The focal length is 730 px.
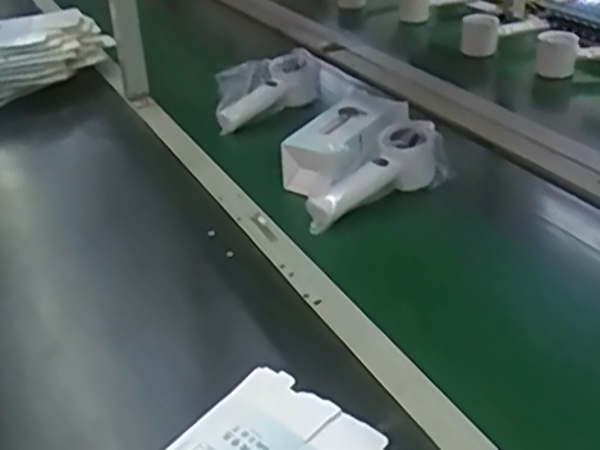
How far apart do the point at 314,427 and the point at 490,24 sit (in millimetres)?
786

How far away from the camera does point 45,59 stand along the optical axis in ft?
3.26

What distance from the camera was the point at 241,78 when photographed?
0.93 metres

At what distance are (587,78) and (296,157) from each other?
58.9 cm

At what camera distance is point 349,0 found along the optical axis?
1.39 metres

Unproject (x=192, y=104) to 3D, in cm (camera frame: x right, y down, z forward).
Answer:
(-14.1, -15.8, 94.3)

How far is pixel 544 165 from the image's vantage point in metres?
0.75

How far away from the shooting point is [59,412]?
53.0 centimetres

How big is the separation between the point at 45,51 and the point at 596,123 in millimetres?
1182

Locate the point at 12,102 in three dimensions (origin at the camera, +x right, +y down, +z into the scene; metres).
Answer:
(-0.398, -0.169, 0.996)

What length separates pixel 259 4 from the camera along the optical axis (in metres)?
1.35

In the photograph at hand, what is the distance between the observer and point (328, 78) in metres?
0.96

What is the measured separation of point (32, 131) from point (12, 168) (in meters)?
0.11

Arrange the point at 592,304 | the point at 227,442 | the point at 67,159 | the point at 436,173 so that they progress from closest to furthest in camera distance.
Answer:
the point at 227,442 → the point at 592,304 → the point at 436,173 → the point at 67,159

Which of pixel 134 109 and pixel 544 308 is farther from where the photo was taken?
pixel 134 109

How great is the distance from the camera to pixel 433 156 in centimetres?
75.5

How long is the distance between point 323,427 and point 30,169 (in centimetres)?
51.7

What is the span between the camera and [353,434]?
0.49 metres

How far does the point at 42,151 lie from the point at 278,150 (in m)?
0.32

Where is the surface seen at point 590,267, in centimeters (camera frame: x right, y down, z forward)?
(26.4, 3.9, 66.4)

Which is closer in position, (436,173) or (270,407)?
(270,407)

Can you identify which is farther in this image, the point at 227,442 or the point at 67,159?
the point at 67,159

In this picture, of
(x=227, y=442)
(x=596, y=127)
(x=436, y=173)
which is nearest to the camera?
(x=227, y=442)
